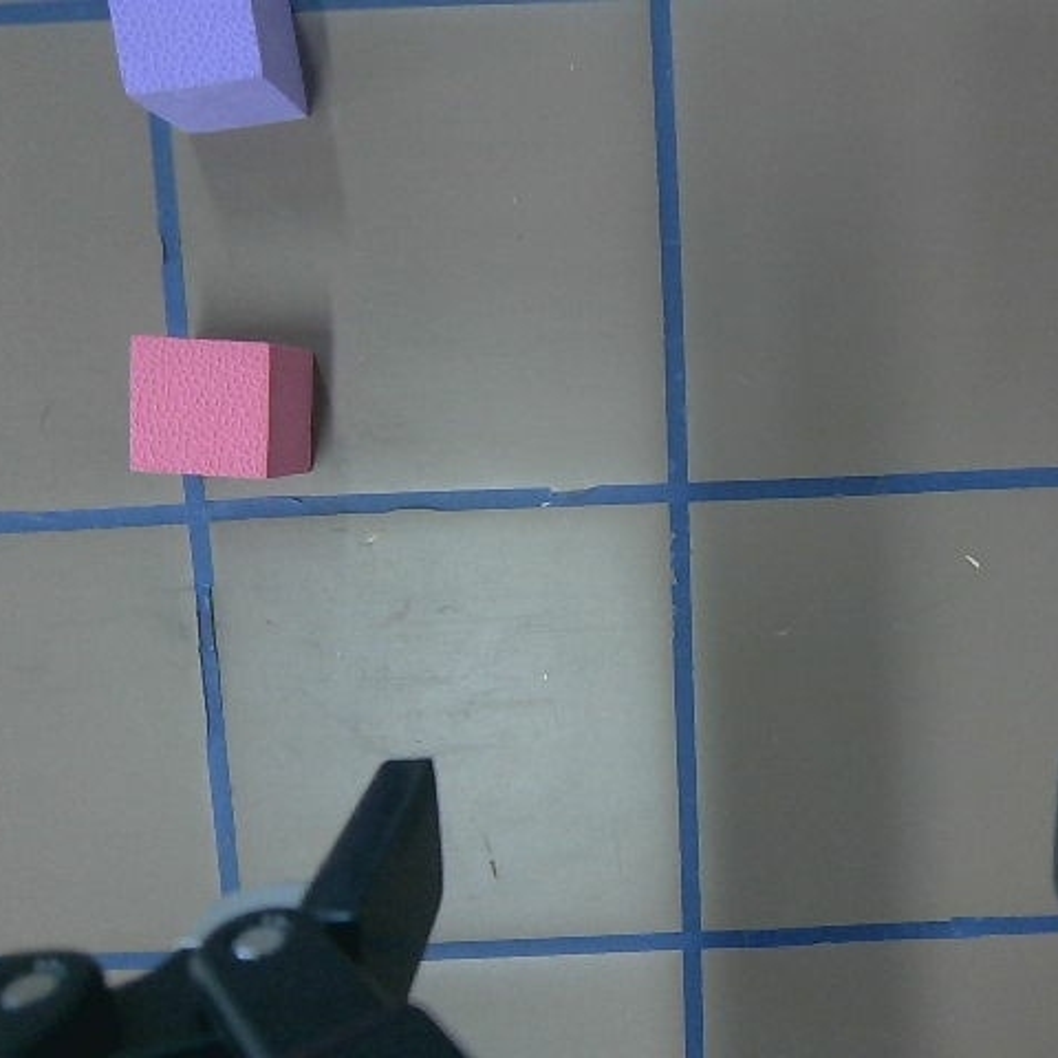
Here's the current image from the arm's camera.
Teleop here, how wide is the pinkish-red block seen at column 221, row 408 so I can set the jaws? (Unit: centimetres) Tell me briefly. Best guess: 7.9 centimetres.
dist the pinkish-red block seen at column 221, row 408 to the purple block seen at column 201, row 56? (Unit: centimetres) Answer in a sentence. It comes to 14.6 centimetres.
